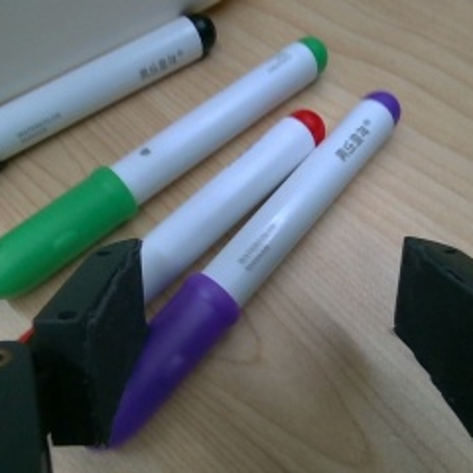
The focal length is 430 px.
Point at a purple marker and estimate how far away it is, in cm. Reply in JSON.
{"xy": [202, 310], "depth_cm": 10.6}
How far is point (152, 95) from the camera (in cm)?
15.6
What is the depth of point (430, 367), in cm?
8.4
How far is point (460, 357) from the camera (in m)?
0.074
